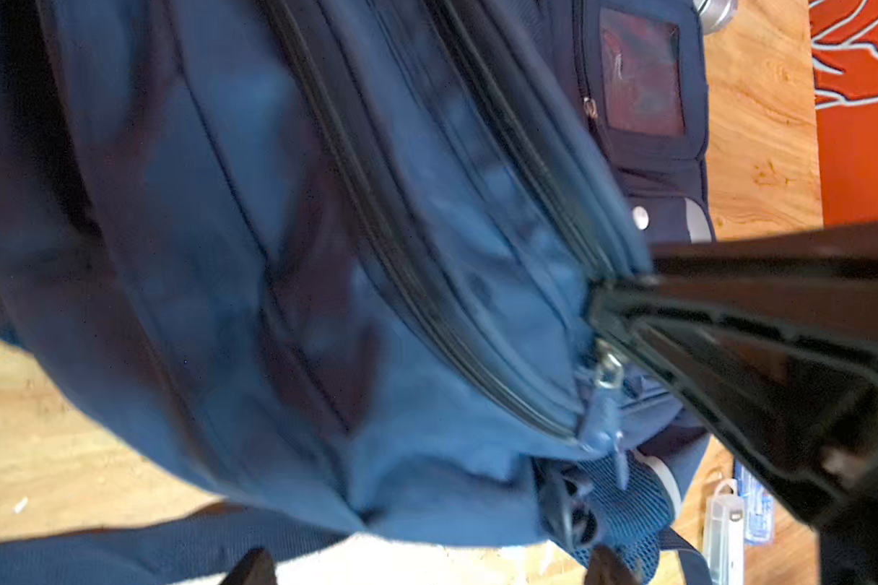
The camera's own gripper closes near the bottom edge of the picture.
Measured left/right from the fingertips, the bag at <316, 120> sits three centimetres left.
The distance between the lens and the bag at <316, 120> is thirteen centimetres.
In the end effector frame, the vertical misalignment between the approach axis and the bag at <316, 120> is seven centimetres up.
